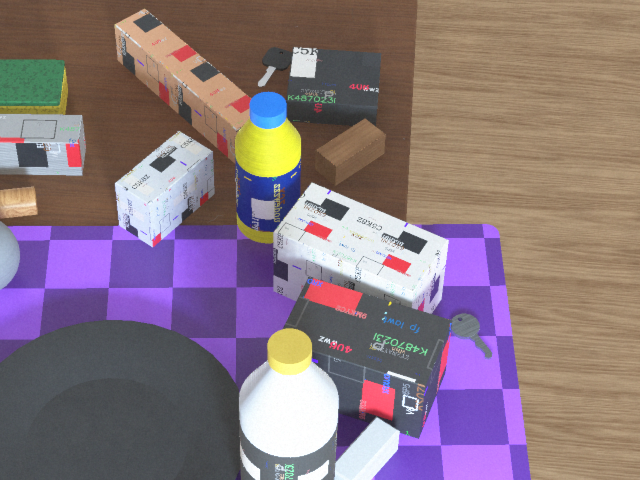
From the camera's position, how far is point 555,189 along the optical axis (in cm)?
259.8

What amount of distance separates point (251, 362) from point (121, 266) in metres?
0.152

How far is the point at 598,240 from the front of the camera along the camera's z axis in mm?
2530

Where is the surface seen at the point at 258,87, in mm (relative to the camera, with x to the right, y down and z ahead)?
(-58, -144, 1558)

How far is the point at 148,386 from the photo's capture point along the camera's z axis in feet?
4.338

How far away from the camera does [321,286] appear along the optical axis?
4.289 ft

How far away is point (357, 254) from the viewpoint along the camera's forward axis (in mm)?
1322

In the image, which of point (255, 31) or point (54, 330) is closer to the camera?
point (54, 330)

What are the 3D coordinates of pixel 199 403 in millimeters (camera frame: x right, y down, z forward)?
(-95, 129, 1305)

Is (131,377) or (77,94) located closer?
(131,377)

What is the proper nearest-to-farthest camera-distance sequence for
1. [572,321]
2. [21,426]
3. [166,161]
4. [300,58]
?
[21,426] → [166,161] → [300,58] → [572,321]

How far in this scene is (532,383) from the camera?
7.708ft

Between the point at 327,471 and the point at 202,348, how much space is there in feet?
0.633

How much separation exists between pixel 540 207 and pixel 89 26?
113.0 cm

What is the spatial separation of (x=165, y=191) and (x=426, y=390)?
29.5 centimetres

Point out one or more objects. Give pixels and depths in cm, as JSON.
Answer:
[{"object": "box", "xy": [333, 86], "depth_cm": 152.2}, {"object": "key", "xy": [469, 332], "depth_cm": 136.6}]

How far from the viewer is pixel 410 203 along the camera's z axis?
8.436ft

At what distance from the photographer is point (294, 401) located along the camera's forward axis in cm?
111.8
